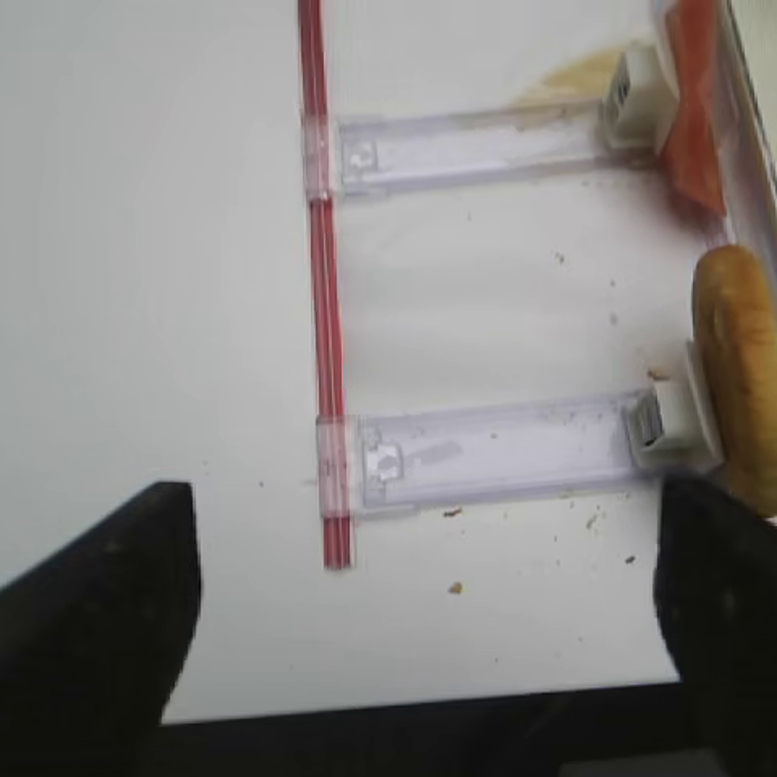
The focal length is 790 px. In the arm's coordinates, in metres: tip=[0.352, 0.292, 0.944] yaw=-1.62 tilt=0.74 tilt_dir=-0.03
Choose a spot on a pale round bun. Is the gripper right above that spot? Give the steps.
Pale round bun: pixel (735, 319)
Going straight down, the gripper lands at: (430, 605)
Gap right in the picture: about 0.090 m
Gap up in the picture: about 0.072 m
Picture right, in the arm's axes = (cos(yaw), sin(yaw)) = (cos(-1.62), sin(-1.62)) = (-0.049, -0.999)
Picture up, in the arm's axes = (-sin(yaw), cos(yaw)) = (0.999, -0.049)
Move = gap right * picture right + gap up * picture up = 0.090 * (-0.049, -0.999) + 0.072 * (0.999, -0.049) = (0.068, -0.093) m
Goal = tip + move = (0.352, 0.292) + (0.068, -0.093) = (0.420, 0.199) m
Distance to move = sqrt(0.068^2 + (-0.093)^2) = 0.115 m
Lined up (within 0.02 m)? 0.115 >= 0.02, so no
